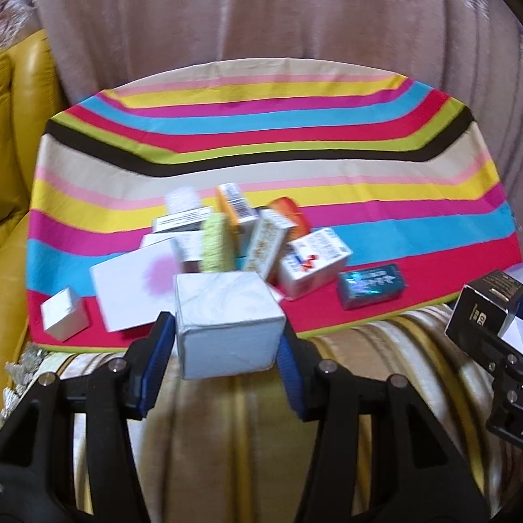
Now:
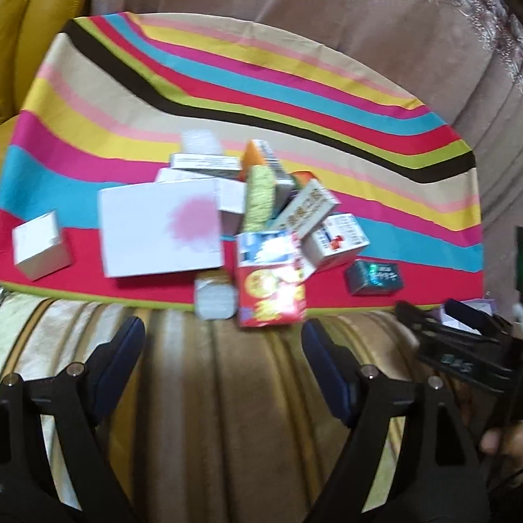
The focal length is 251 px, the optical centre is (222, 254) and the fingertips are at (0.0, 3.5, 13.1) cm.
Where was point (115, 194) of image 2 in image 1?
[103, 268]
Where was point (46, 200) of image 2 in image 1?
[65, 278]
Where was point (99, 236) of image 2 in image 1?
[98, 302]
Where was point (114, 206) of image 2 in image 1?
[103, 277]
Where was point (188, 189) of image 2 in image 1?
[153, 252]
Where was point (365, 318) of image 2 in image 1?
[353, 334]
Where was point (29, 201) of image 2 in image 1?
[54, 280]
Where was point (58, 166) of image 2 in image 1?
[71, 248]
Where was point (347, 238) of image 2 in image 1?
[322, 255]
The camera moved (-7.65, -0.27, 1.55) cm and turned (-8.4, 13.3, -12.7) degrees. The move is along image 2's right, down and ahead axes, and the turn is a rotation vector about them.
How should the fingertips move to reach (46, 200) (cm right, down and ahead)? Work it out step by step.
In image 1: (65, 278)
Lens distortion: large, but it mostly cancels out here
Without the rotation = (65, 278) rotated by (8.4, -13.3, 12.7) degrees = (-31, 192)
Shift in x = -31 - 46 = -77 px
Pixels from centre = -31 - 222 = -253 px
Depth = (focal length · move right - pixels from centre · move ahead) / shift = (251 · (-7.65) - (-253) · 1.55) / (-77) = (-1920.15 - (-392.15)) / (-77) = -1528 / (-77) = 19.8 cm
Right of the camera ≈ -17.4 cm
Down from the camera ≈ -5.4 cm
Offset = (right, down, depth) - fingertips = (-17.4, -5.4, 19.8) - (0.0, 3.5, 13.1) = (-17.4, -8.9, 6.7) cm
Between the fingers? no
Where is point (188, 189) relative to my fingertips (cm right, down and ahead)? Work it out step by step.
In image 1: (153, 252)
Lens distortion: small
Without the rotation = (153, 252) rotated by (8.4, -13.3, 12.7) degrees = (90, 189)
Shift in x = 90 - 188 = -98 px
Pixels from centre = 90 - 222 = -132 px
Depth = (focal length · move right - pixels from centre · move ahead) / shift = (251 · (-7.65) - (-132) · 1.55) / (-98) = (-1920.15 - (-204.6)) / (-98) = -1715.55 / (-98) = 17.5 cm
Right of the camera ≈ -2.4 cm
Down from the camera ≈ -4.8 cm
Offset = (right, down, depth) - fingertips = (-2.4, -4.8, 17.5) - (0.0, 3.5, 13.1) = (-2.4, -8.3, 4.4) cm
Between the fingers? no
